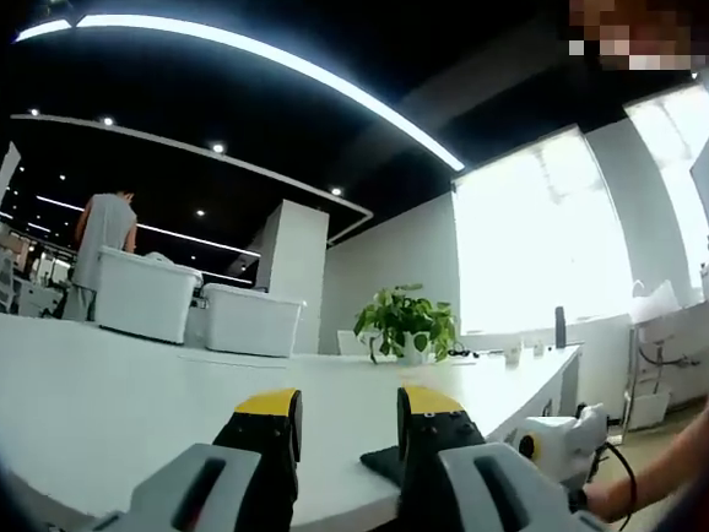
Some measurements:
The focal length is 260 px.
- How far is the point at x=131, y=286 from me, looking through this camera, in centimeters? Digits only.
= 62.9
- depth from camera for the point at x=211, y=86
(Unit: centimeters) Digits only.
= 183.9
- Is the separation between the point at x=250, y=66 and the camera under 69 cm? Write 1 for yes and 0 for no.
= 0
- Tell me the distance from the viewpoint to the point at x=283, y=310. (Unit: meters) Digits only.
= 0.970
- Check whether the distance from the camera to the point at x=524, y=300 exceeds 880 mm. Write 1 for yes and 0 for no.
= 1
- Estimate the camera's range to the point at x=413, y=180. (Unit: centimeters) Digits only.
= 320.2
